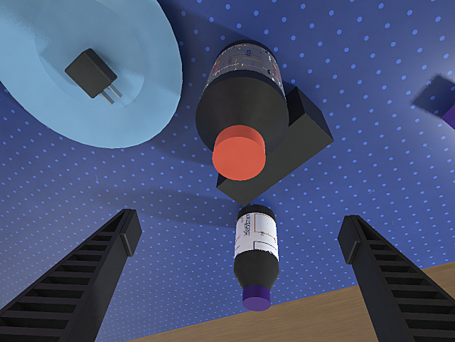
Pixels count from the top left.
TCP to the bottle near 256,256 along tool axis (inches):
4.1
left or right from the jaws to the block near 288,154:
right
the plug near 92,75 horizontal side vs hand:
left
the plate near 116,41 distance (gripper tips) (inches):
8.6
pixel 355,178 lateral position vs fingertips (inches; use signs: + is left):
-5.5
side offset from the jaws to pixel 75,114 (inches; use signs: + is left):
+7.0
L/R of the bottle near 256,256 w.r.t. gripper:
right
